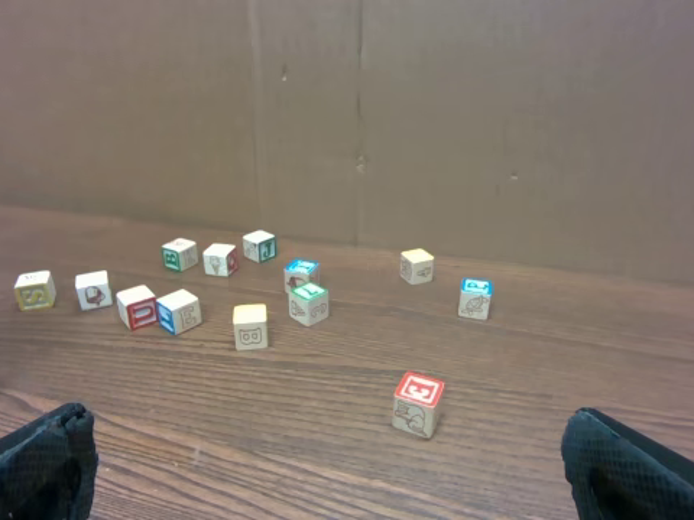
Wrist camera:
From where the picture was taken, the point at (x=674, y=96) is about 490 mm away.
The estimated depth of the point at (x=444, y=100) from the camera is 553 mm.
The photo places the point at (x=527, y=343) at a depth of 450 mm.
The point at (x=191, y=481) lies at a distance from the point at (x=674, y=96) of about 576 mm.
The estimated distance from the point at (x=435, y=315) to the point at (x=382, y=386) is 129 mm.
